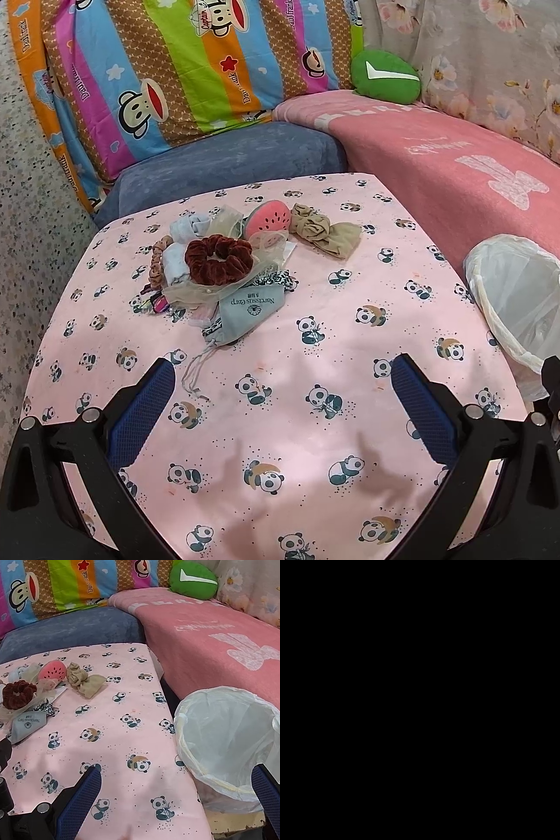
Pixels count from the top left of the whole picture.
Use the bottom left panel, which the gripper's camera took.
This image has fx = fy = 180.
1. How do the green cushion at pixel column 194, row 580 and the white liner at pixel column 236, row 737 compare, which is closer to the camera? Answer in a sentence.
Between the green cushion at pixel column 194, row 580 and the white liner at pixel column 236, row 737, the one more in the foreground is the white liner.
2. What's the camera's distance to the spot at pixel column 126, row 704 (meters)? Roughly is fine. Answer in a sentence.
The camera is separated from the spot at pixel column 126, row 704 by 0.37 meters.
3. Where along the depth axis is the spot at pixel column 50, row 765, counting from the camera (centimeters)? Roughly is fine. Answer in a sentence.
The range from the camera to the spot at pixel column 50, row 765 is 27 centimeters.
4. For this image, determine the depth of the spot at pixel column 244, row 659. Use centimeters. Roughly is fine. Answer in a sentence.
Along the camera's viewing axis, the spot at pixel column 244, row 659 is 45 centimeters out.
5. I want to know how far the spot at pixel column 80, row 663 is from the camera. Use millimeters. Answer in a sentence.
Looking through the camera, the spot at pixel column 80, row 663 is about 502 millimeters away.
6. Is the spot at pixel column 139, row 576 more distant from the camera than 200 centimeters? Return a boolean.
false
